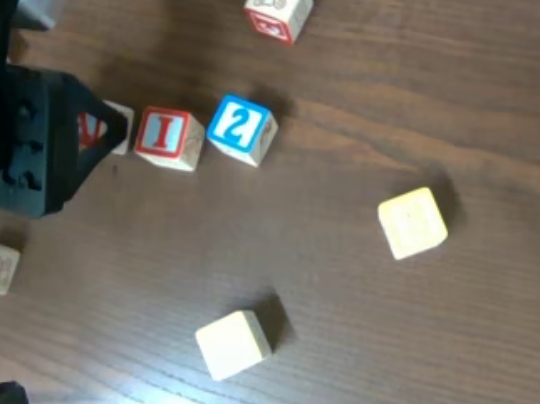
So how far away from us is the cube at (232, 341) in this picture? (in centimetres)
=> approx. 30 cm
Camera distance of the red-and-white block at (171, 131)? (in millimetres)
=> approx. 326 mm
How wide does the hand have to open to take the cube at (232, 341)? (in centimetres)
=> approx. 3 cm
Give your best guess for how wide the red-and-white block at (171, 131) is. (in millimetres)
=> approx. 38 mm
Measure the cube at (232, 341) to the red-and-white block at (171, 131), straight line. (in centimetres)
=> approx. 13 cm
